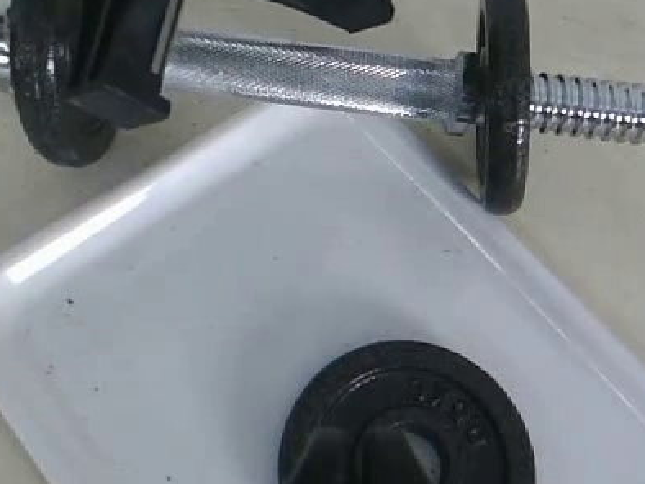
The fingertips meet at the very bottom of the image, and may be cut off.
Question: Compute the displacement from the fingertips to the chrome dumbbell bar in the end-effector frame. (in inches)
Answer: 0.8 in to the left, 1.4 in up and 8.0 in forward in the hand's frame.

Question: how far to the white tray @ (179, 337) from the fingertips
(in inches)
Answer: The gap is 7.9 in.

Question: Report fingertip-to-black plate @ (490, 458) range. (in inches)
Answer: The fingertips are 7.1 in from the black plate.

